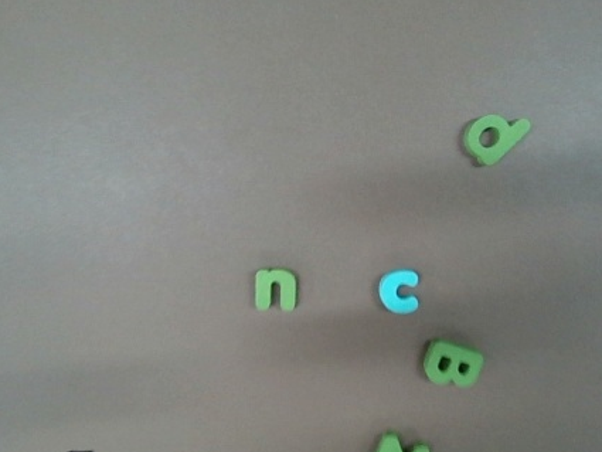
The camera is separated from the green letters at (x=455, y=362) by 32cm.
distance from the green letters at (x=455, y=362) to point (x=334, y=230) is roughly 10cm
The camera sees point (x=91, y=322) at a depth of 32cm.
